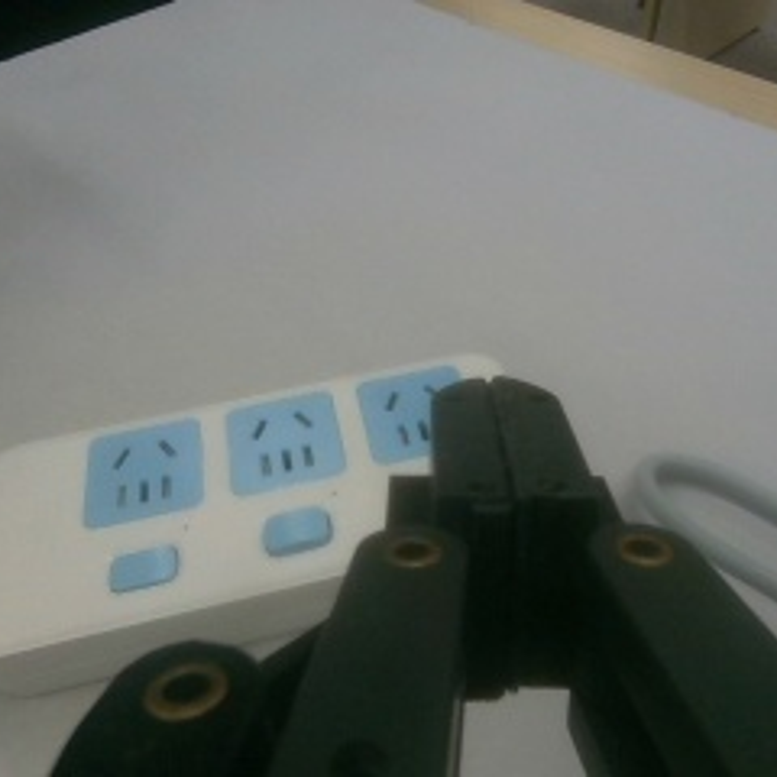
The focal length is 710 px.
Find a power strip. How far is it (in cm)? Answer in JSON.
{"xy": [166, 529], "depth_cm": 19.4}
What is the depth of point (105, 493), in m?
0.203
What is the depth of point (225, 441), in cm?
21.4
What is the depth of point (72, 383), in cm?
27.4
